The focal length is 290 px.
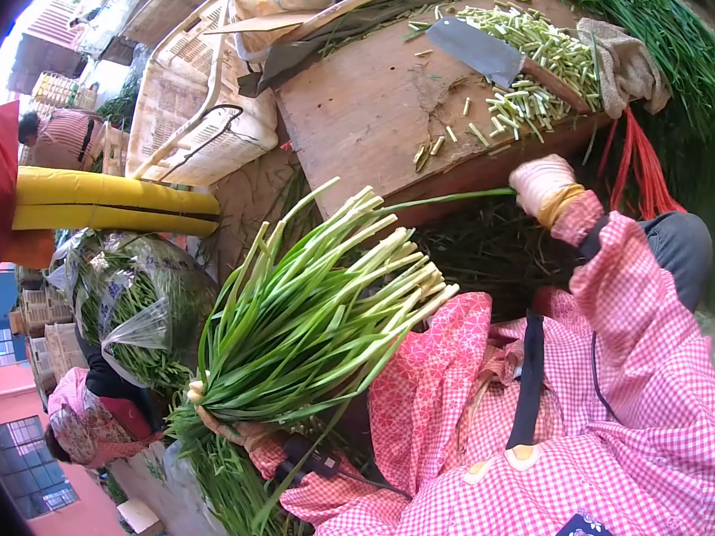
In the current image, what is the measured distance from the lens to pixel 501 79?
340 mm

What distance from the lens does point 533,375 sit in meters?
0.277

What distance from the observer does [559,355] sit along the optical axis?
0.288 meters

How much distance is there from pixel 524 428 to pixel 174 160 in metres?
0.972

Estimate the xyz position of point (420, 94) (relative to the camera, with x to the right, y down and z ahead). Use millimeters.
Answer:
(97, -282, 398)

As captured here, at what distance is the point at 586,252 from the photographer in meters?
0.223

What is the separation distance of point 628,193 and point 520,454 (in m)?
0.620

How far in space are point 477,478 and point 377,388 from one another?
0.552 ft

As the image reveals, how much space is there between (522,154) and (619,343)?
0.318 metres

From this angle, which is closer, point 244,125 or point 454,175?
point 454,175

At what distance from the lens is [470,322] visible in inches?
15.56

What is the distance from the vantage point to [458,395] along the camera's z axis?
299 millimetres

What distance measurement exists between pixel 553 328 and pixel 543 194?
0.203 metres

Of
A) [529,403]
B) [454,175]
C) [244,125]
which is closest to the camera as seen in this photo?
[529,403]

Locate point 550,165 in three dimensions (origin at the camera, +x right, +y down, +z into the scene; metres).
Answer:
(0.227, -0.123, 0.270)

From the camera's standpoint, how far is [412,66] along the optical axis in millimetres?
403

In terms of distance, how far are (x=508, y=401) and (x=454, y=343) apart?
11.7 centimetres

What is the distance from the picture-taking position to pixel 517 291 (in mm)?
567

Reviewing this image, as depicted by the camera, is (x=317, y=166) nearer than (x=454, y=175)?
No

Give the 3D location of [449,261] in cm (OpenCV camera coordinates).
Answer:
(20.4, -1.5, 61.4)

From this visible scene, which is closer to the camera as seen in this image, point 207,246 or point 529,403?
point 529,403

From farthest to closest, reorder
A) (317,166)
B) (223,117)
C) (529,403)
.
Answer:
(223,117) > (317,166) > (529,403)

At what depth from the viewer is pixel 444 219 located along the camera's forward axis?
2.167 feet
